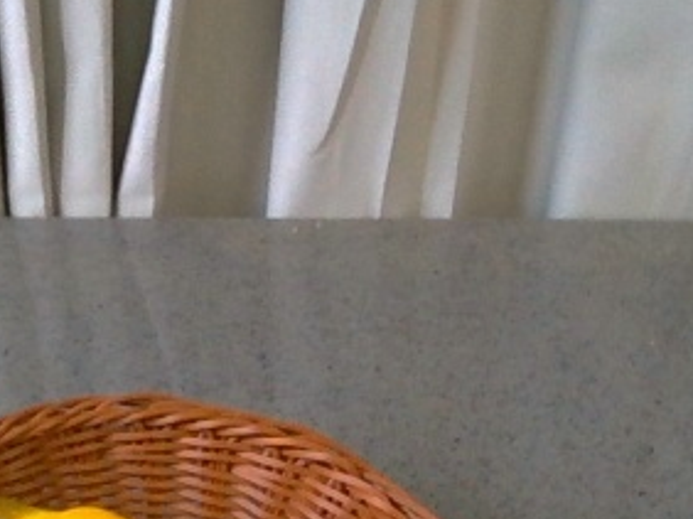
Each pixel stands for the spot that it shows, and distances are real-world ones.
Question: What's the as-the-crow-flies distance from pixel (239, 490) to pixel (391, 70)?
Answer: 302mm

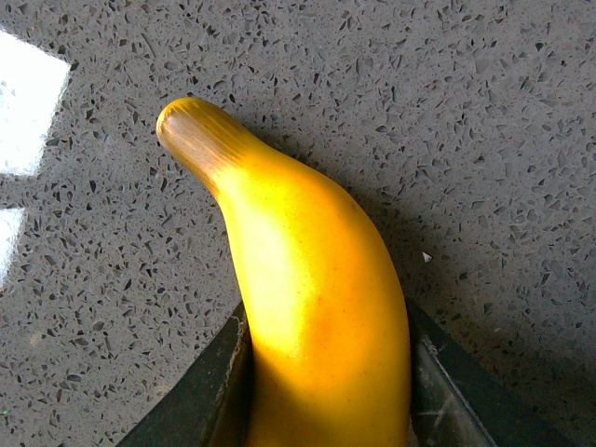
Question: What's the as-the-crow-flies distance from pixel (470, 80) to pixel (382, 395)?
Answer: 88mm

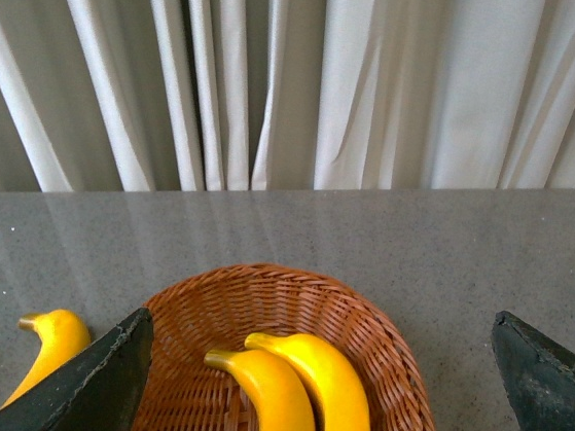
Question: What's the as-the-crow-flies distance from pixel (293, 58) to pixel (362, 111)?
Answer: 117mm

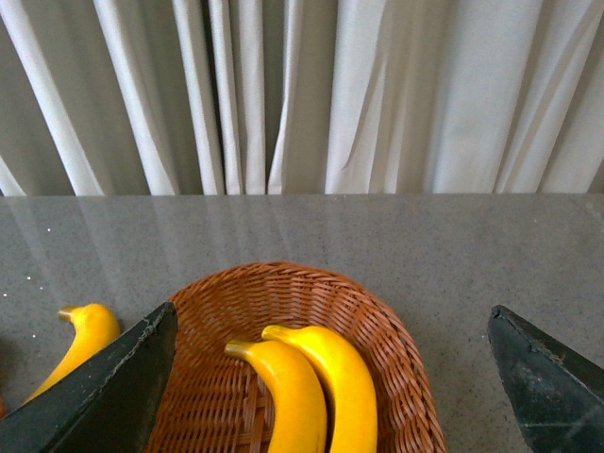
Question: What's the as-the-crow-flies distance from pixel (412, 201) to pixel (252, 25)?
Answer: 365mm

